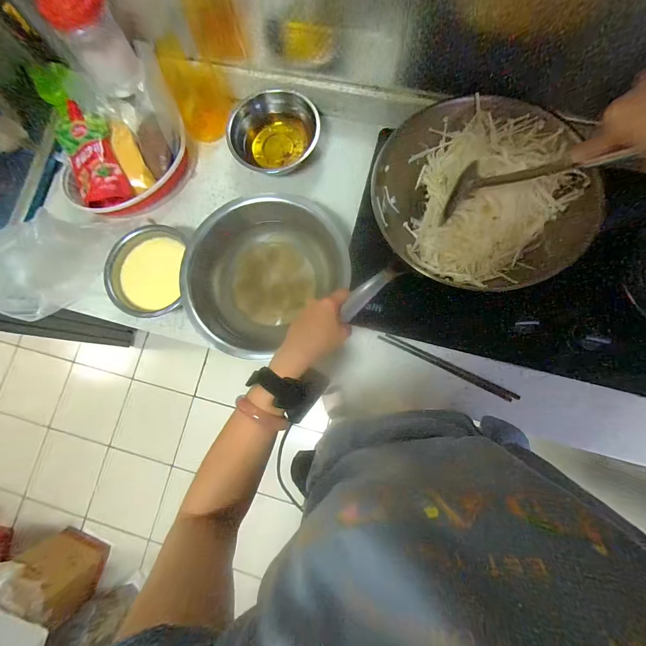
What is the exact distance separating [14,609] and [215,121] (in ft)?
5.016

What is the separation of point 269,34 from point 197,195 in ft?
1.106

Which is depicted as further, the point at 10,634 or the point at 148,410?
the point at 148,410

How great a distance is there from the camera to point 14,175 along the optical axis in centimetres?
60.8

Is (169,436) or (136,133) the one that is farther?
(169,436)

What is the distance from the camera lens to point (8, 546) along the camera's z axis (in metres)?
1.318

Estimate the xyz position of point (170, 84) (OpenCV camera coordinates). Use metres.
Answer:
(-0.291, -0.455, 0.589)

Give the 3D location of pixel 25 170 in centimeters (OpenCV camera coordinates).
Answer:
(-59.5, -30.6, 62.0)

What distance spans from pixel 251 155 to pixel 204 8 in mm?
253

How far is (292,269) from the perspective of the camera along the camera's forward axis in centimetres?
60.0

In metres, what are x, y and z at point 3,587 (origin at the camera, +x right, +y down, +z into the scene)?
(-0.977, 0.809, 0.947)

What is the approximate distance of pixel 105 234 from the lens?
1.983 ft

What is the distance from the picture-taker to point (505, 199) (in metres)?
0.425

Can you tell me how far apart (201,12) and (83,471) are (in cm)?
165.8

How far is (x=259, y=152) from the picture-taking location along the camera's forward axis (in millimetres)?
622

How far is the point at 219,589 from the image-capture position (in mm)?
283

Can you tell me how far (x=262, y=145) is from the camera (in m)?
0.622

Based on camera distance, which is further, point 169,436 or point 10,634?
point 169,436

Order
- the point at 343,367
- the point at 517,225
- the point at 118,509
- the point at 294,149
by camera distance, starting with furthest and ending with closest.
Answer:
the point at 118,509, the point at 294,149, the point at 343,367, the point at 517,225

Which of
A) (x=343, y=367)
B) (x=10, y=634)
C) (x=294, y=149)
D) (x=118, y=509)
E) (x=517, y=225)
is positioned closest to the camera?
(x=517, y=225)

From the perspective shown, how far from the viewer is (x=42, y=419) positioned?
1.358 meters

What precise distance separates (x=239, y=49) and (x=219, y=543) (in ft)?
2.628

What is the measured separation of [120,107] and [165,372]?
122.2 centimetres
